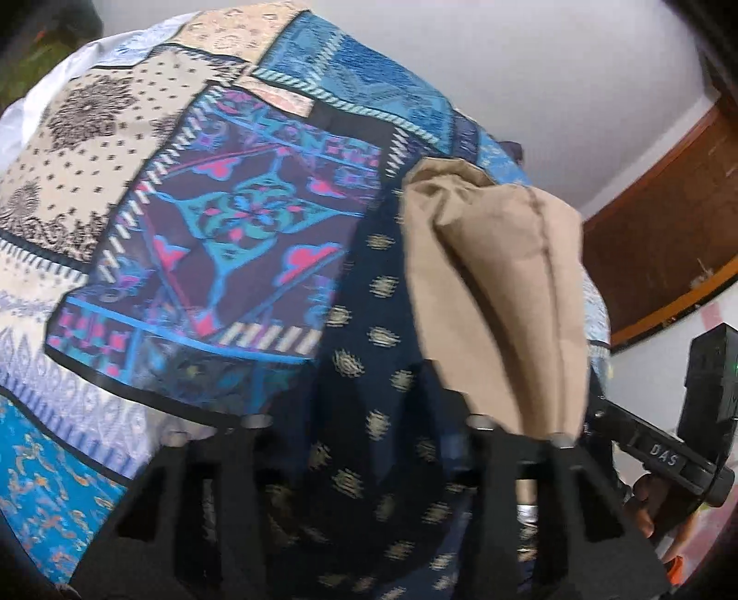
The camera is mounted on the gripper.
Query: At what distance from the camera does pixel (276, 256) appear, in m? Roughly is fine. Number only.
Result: 0.16
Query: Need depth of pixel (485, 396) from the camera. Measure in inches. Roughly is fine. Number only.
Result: 5
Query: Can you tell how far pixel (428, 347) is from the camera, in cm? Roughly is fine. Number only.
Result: 12
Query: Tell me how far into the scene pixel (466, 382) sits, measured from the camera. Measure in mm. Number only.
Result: 119
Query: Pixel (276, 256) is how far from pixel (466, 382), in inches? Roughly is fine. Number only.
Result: 5
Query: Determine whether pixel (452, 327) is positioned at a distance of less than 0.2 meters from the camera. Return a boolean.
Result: true
